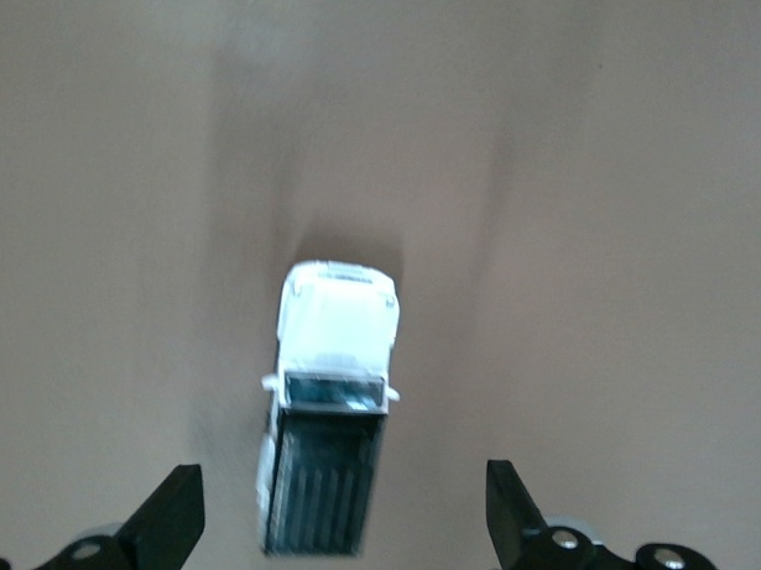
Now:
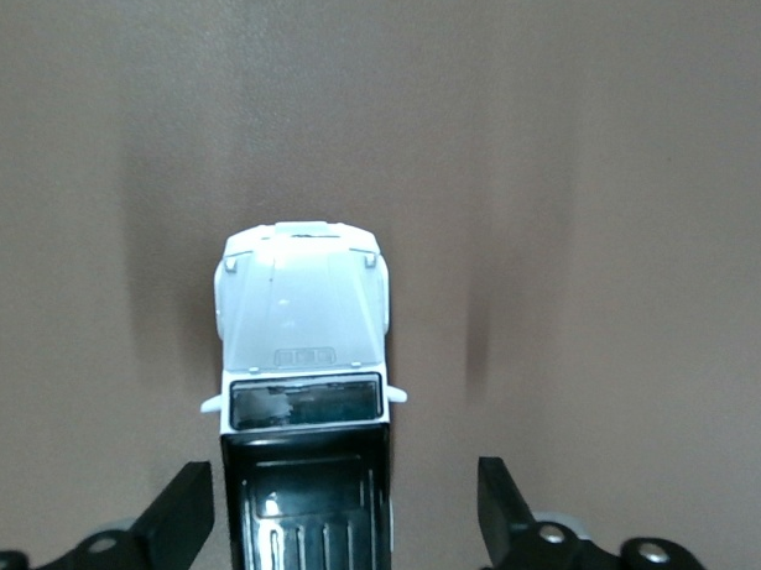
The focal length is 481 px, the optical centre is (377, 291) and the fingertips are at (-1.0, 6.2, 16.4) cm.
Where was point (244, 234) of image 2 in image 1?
[304, 267]
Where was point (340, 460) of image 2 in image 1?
[351, 430]
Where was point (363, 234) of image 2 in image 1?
[386, 280]
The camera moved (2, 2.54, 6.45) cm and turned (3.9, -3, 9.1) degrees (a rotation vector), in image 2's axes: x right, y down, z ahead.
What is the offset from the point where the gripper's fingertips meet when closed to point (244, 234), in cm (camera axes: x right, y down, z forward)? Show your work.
Match in image 1: (304, 267)
Lens distortion: small
With the camera's turn undone = (304, 267) rotated by (-3.9, 3, -9.1) degrees = (329, 309)
Shift in x = 329 - 244 = 85 px
Pixels from centre = 329 - 377 = -48 px
Depth = (focal length * move right - pixels from centre * move ahead) / shift = (481 * 2 - (-48) * 6.45) / 85 = (962 - (-309.6)) / 85 = 1271.6 / 85 = 15.0 cm
Right of the camera = (x - centre x) * depth / focal length = (244 - 377) * 15.0 / 481 = -4.1 cm
Down from the camera = (y - centre y) * depth / focal length = (234 - 291) * 15.0 / 481 = -1.8 cm
Offset = (right, down, depth) - fingertips = (-4.1, -1.8, 15.0) - (-1.0, 6.2, 16.4) = (-3.1, -8.0, -1.4) cm
Between the fingers? no
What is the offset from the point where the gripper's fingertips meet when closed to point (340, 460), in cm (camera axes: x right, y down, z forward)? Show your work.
Match in image 1: (351, 430)
Lens distortion: small
With the camera's turn undone = (351, 430) rotated by (-3.9, 3, -9.1) degrees = (401, 466)
Shift in x = 401 - 340 = 61 px
Pixels from centre = 401 - 377 = 24 px
Depth = (focal length * move right - pixels from centre * move ahead) / shift = (481 * 2 - 24 * 6.45) / 61 = (962 - 154.8) / 61 = 807.2 / 61 = 13.2 cm
Right of the camera = (x - centre x) * depth / focal length = (340 - 377) * 13.2 / 481 = -1.0 cm
Down from the camera = (y - centre y) * depth / focal length = (460 - 291) * 13.2 / 481 = 4.6 cm
Offset = (right, down, depth) - fingertips = (-1.0, 4.6, 13.2) - (-1.0, 6.2, 16.4) = (0.0, -1.6, -3.2) cm
Between the fingers? no
